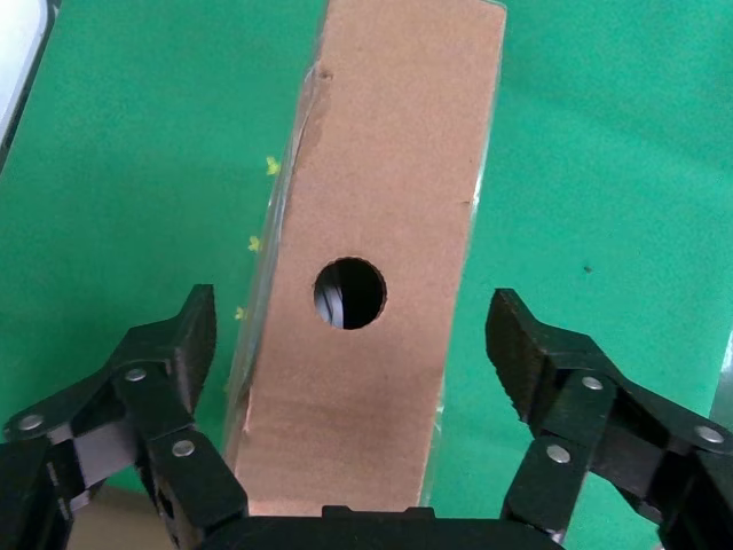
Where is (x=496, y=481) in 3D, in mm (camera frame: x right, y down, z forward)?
(101, 162, 398)

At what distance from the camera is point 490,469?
0.397 meters

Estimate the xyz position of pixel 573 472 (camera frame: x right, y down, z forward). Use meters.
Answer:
(0.035, 0.033, 0.087)

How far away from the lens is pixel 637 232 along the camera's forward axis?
1.394 feet

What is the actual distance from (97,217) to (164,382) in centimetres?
30.4

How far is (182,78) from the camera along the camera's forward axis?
0.367 m

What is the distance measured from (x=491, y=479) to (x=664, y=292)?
0.208 m

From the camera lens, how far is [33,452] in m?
0.081

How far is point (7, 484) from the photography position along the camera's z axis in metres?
0.075

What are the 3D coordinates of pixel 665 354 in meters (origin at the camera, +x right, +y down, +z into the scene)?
(0.242, 0.065, 0.425)

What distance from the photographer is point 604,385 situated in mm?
112

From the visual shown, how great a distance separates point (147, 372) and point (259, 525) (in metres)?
0.050

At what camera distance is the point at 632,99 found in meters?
0.430

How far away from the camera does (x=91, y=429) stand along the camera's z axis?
9.4 centimetres

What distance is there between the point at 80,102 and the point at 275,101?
145 millimetres

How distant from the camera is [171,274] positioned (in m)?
0.361

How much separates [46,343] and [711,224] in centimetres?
53.5

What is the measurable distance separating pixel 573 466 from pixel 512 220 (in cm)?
33.8
